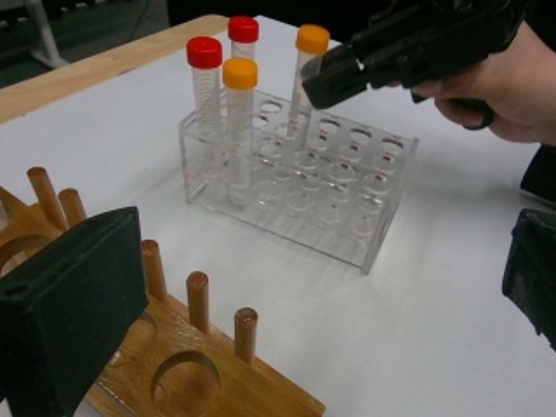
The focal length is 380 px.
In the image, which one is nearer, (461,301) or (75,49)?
(461,301)

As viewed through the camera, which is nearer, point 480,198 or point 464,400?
point 464,400

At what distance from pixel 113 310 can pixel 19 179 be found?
29.4 cm

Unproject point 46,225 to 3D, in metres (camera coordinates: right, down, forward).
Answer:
(-0.104, 0.007, 0.172)

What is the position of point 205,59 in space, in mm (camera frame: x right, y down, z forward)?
(-42, -87, 223)

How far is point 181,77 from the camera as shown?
451 mm

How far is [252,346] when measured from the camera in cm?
17.5

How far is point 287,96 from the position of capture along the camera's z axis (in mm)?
444

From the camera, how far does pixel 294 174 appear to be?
0.24m

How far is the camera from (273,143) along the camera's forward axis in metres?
0.26

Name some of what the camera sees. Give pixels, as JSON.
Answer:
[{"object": "wooden rack", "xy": [207, 384]}]

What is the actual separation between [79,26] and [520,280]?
2.44m

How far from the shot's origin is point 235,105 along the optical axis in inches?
9.21

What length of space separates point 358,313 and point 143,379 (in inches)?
6.23

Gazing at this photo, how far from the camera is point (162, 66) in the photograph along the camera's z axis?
0.47m

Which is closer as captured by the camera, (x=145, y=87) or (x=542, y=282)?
(x=542, y=282)

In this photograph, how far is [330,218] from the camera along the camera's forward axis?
25.8cm
